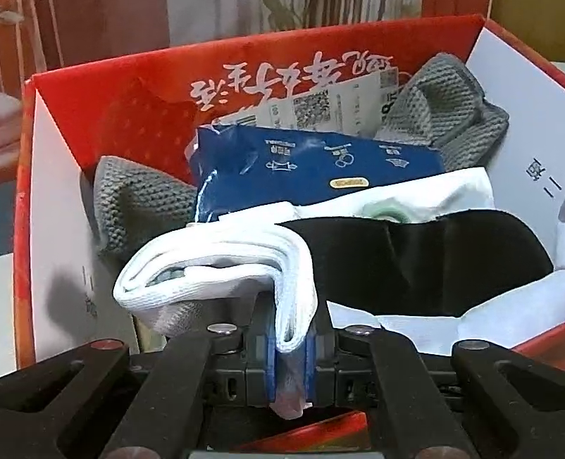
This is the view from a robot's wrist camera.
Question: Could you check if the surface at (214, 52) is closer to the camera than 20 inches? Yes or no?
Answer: yes

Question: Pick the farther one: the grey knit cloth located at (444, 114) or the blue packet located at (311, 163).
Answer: the grey knit cloth

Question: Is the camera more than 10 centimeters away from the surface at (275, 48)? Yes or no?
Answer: yes

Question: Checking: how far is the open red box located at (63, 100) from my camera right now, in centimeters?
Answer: 26.9 centimeters

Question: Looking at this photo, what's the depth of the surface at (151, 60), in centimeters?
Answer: 27.3 centimeters

